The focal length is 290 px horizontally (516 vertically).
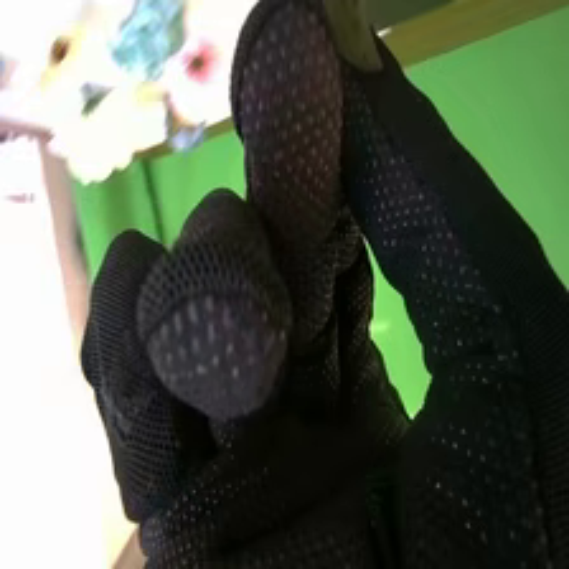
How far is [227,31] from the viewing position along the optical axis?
210 millimetres

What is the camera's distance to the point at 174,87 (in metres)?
0.230
